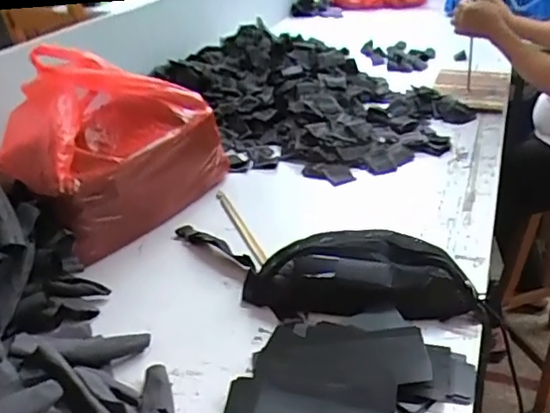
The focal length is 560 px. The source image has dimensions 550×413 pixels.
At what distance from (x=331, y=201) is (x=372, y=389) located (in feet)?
1.69

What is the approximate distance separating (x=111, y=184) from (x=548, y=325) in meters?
1.48

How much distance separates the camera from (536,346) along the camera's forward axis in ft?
5.33

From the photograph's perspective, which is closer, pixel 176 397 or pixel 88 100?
pixel 176 397

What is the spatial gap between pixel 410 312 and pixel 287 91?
2.240ft

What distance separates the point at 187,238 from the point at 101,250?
0.431 feet

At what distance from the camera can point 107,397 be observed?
1.901 ft

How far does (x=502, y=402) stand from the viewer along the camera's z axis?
4.850 ft

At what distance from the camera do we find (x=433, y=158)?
109.4cm

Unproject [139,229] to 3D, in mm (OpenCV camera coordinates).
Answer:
(-225, 38, 945)

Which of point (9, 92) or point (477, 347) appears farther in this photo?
point (9, 92)

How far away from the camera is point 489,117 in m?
1.28

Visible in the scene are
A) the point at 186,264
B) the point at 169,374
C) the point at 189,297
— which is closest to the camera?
the point at 169,374

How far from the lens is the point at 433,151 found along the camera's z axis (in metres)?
1.12

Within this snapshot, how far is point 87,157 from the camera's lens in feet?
2.62

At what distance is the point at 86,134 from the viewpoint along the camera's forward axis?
87.5cm

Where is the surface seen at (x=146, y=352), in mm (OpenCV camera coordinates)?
(-155, 176, 683)

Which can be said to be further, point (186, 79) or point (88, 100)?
point (186, 79)

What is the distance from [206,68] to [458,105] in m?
0.60

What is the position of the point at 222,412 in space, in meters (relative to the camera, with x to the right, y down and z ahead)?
(-0.058, 0.226, 0.618)

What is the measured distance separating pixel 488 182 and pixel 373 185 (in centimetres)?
21.0

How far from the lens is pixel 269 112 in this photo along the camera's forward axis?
4.008 ft

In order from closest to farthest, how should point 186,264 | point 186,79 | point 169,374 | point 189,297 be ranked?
point 169,374, point 189,297, point 186,264, point 186,79
